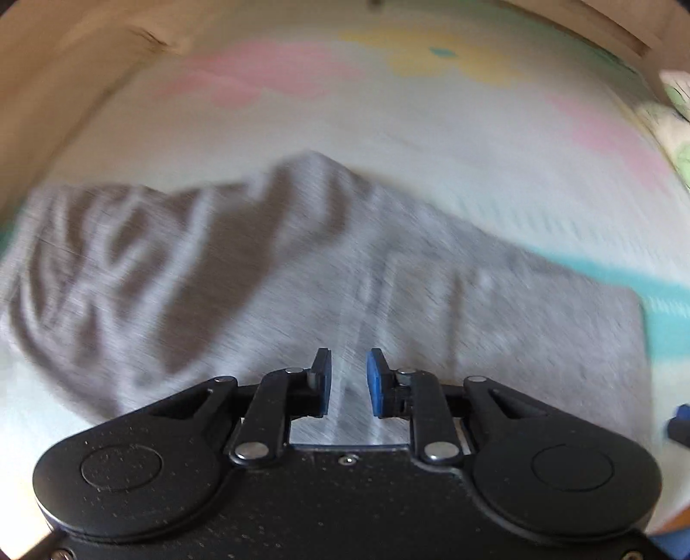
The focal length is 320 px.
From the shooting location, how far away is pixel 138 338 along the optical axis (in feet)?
0.522

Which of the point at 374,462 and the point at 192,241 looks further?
the point at 192,241

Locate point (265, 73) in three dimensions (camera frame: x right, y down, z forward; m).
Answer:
(-0.102, -0.264, 0.324)

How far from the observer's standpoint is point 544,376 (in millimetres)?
175

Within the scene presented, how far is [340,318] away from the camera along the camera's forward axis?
18.3 centimetres

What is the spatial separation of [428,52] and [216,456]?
21.28 inches

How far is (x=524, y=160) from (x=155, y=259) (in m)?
0.335

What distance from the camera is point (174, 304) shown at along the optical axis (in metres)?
0.169

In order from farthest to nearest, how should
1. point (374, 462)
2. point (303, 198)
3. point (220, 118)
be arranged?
1. point (220, 118)
2. point (303, 198)
3. point (374, 462)

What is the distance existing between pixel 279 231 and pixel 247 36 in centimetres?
44.3

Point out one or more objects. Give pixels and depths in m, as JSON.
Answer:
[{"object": "gray pants", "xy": [302, 280], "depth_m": 0.189}, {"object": "pastel blanket", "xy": [474, 142], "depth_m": 0.279}]

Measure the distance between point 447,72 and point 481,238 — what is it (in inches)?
11.81

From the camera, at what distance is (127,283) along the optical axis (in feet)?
0.560

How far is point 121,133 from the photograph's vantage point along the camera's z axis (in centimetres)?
26.2

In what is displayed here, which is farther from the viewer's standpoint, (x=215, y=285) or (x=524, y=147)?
(x=524, y=147)

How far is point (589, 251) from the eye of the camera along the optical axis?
22.7 centimetres

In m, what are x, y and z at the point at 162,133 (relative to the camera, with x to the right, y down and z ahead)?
(-0.190, -0.157, 0.261)

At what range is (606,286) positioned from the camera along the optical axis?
0.212m
